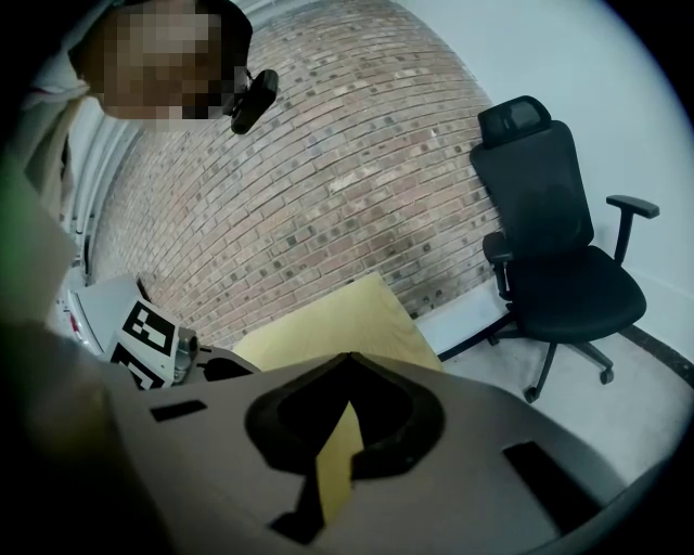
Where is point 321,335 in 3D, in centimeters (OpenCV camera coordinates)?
(-5.7, 13.5, 32.8)

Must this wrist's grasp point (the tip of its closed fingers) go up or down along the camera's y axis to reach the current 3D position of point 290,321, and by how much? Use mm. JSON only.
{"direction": "down", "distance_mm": 111}

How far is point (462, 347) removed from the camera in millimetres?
782

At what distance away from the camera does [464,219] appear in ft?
2.19

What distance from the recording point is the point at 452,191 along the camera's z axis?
635 millimetres

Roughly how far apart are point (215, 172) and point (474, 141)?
1.30 m

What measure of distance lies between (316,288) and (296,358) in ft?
1.60

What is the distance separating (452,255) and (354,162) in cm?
62.4

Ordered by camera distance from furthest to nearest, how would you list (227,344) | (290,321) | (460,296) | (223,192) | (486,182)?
(227,344) > (460,296) > (223,192) > (486,182) > (290,321)

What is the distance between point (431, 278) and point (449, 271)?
0.10 meters

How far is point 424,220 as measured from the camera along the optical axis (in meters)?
0.68

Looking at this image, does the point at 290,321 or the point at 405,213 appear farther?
the point at 405,213

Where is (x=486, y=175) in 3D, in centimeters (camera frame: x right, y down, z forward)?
(62.3, -43.8, 54.4)

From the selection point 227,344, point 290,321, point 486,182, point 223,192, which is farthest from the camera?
point 227,344

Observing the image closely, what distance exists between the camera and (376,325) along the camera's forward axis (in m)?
0.27

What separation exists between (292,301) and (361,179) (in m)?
0.66

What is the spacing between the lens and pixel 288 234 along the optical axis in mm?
700

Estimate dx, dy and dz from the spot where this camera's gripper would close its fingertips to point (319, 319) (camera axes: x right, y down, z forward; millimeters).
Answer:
(-70, 72, 307)

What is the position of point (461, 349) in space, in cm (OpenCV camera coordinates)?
(65.4, 45.4, 78.6)

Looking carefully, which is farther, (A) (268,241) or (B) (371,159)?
(A) (268,241)

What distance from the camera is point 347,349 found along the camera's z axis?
24.4 centimetres

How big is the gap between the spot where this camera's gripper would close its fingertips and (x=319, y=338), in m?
0.23

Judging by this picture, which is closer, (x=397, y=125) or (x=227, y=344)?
(x=397, y=125)

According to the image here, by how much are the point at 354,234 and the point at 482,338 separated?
94.5 centimetres

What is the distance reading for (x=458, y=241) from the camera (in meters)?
0.69

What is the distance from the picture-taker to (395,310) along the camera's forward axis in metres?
0.28

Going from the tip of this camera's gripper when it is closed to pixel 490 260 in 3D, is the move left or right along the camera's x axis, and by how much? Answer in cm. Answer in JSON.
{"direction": "right", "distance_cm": 43.5}
